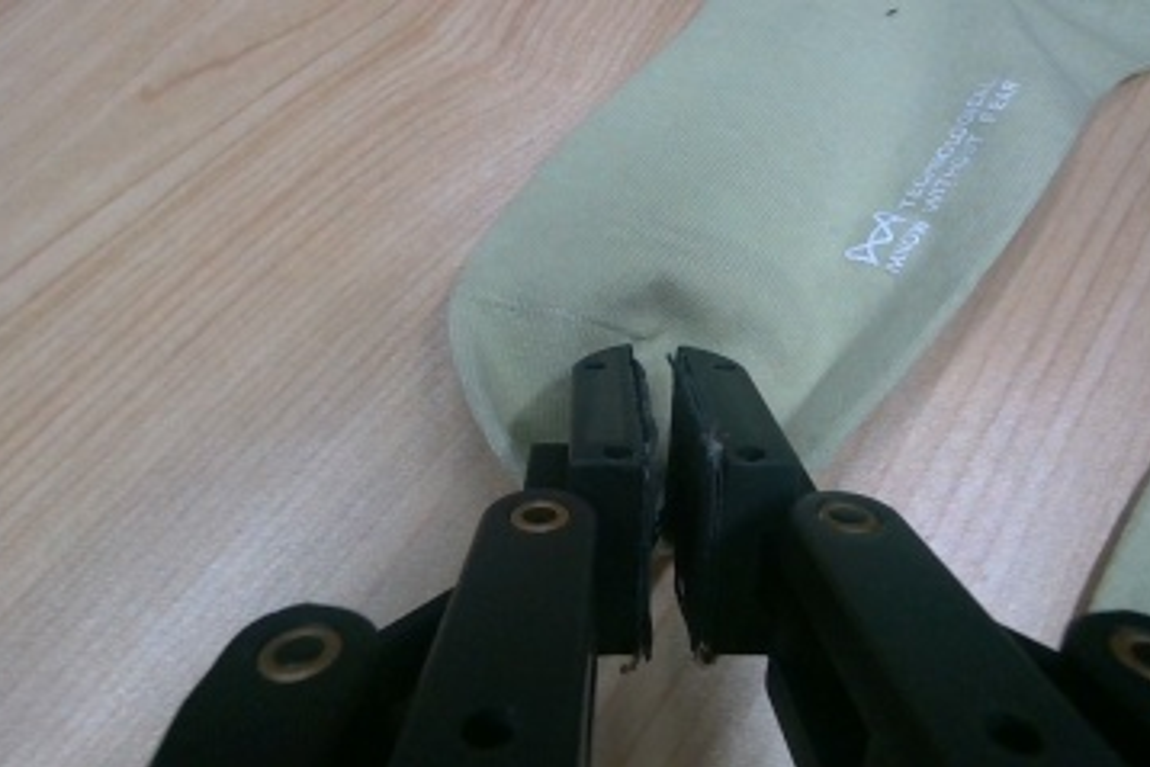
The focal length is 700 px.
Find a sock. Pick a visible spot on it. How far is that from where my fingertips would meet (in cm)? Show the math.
Where the fingertips would meet: pixel (647, 432), depth ≈ 11.4 cm
Sock: pixel (769, 216), depth ≈ 11.0 cm
Ahead = object depth - fingertip depth = 11.0 - 11.4 = -0.4 cm
Right of the fingertips ≈ 1.9 cm
Down from the fingertips ≈ -3.4 cm
Straight-line distance = √(ahead² + right² + down²) = √((-0.4)² + 1.9² + (-3.4)²) = 3.9 cm
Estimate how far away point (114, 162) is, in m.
0.13
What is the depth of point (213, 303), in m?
0.12
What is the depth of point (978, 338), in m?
0.12
